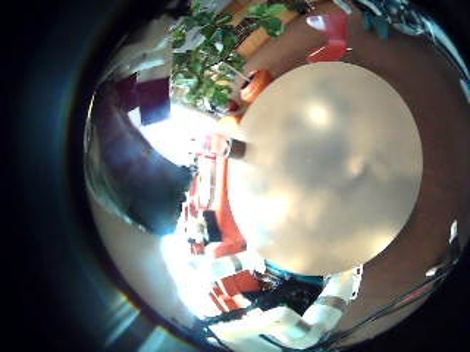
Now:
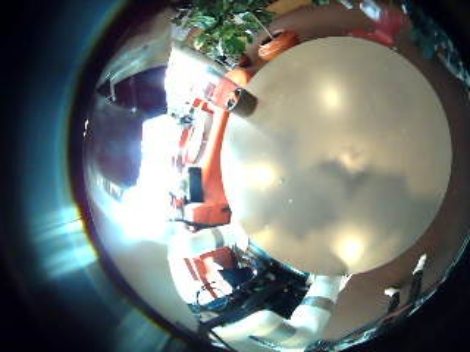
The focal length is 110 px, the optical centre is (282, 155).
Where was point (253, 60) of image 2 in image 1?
[239, 104]
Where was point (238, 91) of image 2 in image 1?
[228, 141]
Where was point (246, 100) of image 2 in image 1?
[236, 147]
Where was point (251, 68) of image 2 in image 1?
[239, 111]
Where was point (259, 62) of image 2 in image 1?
[244, 104]
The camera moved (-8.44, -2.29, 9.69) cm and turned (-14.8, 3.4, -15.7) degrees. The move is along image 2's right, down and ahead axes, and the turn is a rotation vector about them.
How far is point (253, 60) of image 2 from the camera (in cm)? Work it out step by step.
Same point in image 1: (239, 104)
Lens distortion: too large to triangulate
Depth ≈ 229.0 cm
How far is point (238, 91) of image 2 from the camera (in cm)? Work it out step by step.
Same point in image 1: (228, 141)
Lens distortion: too large to triangulate
Depth ≈ 39.0 cm
